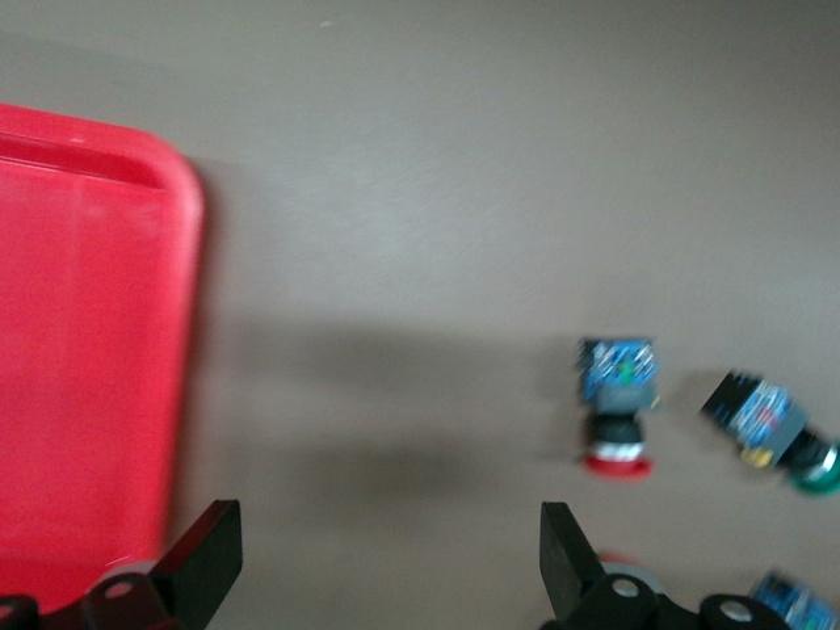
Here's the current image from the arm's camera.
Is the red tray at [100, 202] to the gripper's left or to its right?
My answer: left.

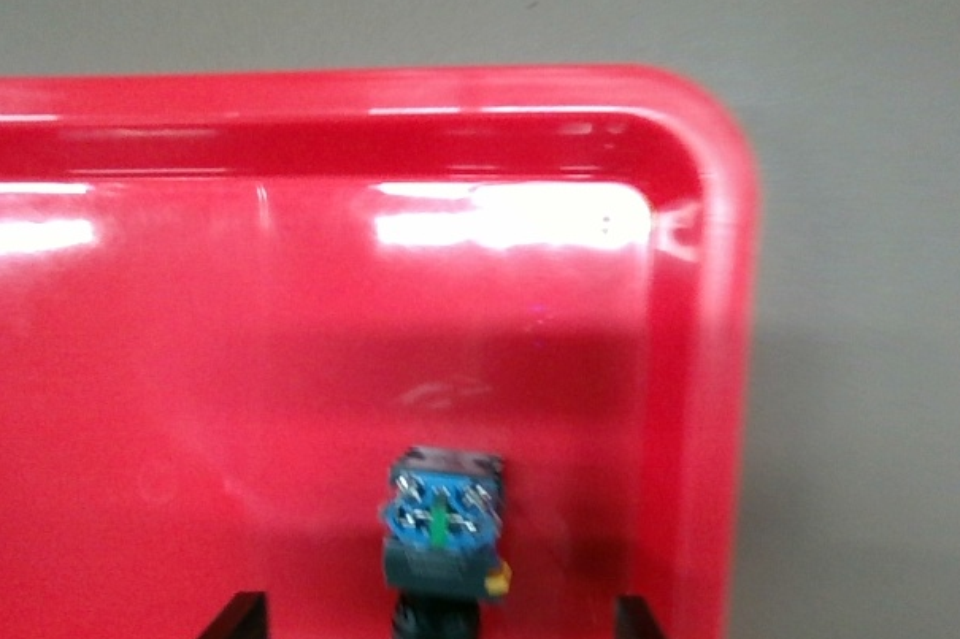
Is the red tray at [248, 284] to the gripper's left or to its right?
My answer: left.

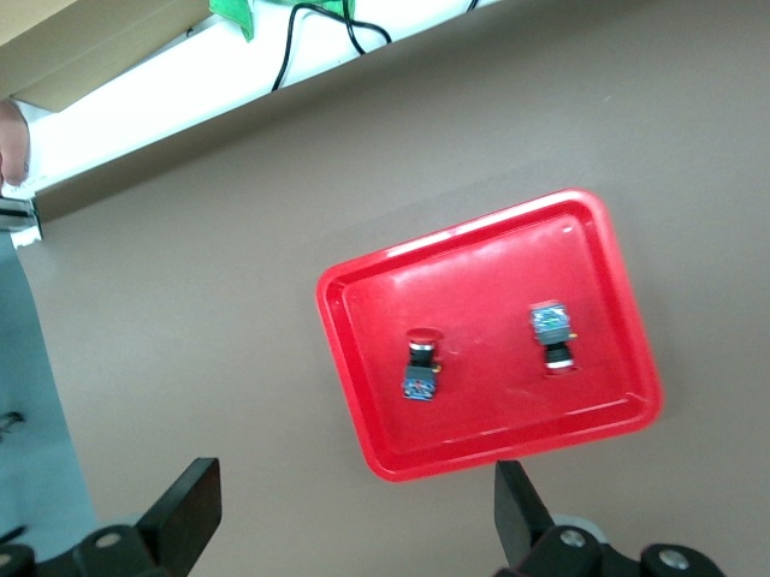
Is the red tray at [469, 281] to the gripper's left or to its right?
My answer: right.

